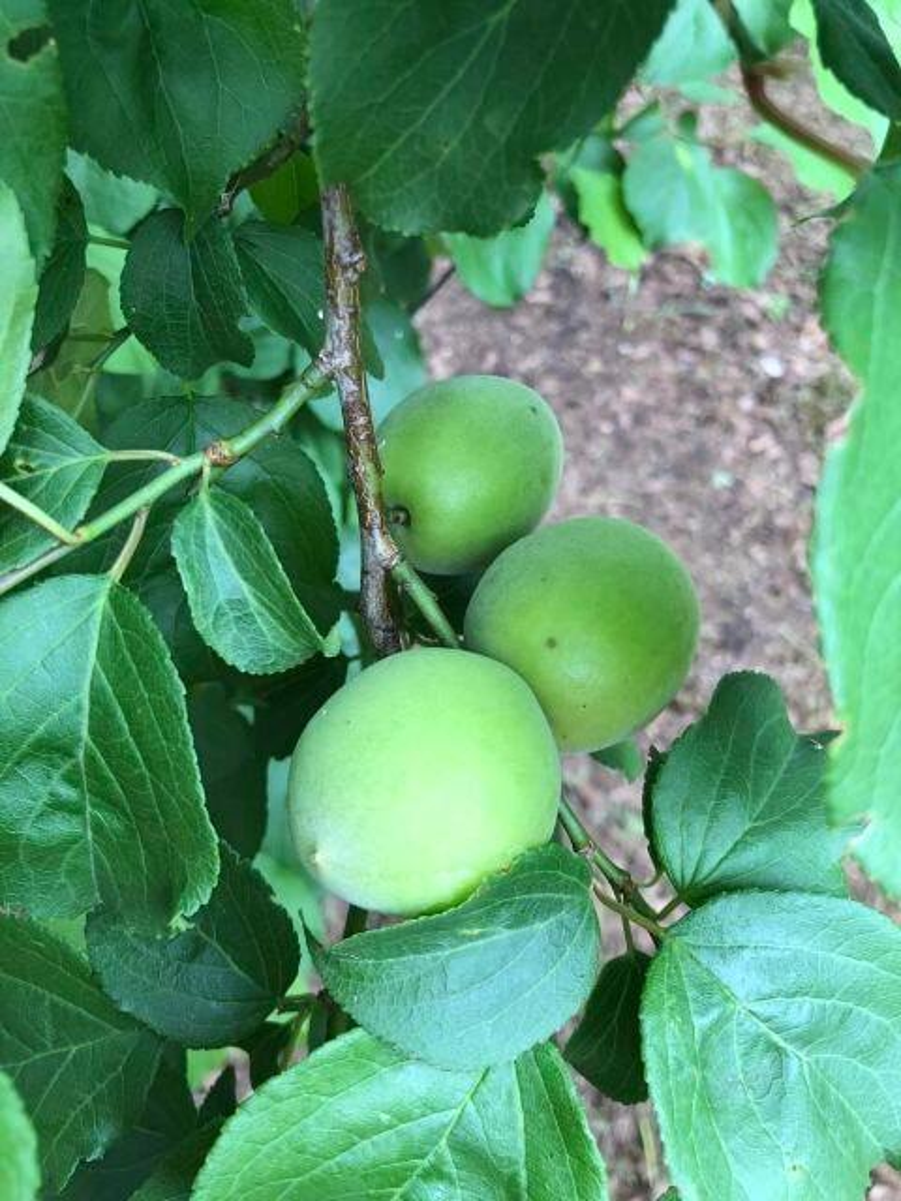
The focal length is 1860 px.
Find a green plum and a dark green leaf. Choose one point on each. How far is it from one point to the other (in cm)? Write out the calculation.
Green plum: pixel (423, 781), depth: about 27.2 cm
Dark green leaf: pixel (475, 965), depth: about 27.2 cm
Gap across the image: about 2.8 cm
Depth gap = 27.2 - 27.2 = 0.0 cm
Distance = sqrt(gap across the image^2 + depth gap^2) = sqrt(2.8^2 + 0.0^2) = 2.8 cm
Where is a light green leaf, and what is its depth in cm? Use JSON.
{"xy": [408, 1132], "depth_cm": 27.6}
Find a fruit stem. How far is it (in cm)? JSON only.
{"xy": [425, 601], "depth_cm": 29.9}
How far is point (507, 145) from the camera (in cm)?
23.5
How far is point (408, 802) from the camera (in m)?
0.271
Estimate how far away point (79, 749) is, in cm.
27.2
